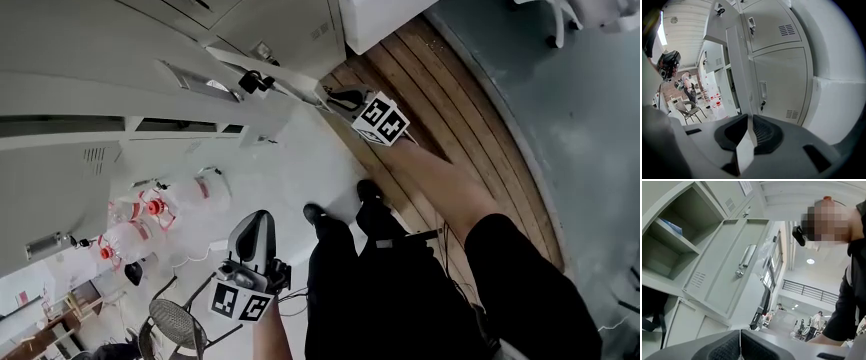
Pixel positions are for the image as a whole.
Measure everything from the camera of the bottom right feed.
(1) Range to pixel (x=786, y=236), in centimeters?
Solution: 449.0 cm.
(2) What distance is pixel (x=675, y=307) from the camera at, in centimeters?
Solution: 25.4 cm.
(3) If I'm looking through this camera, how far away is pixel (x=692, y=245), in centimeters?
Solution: 35.8 cm.
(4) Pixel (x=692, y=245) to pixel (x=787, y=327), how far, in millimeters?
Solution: 1695 mm.
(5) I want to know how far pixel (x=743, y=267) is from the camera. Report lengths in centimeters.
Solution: 28.6 cm.
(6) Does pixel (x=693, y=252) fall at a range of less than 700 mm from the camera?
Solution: Yes.
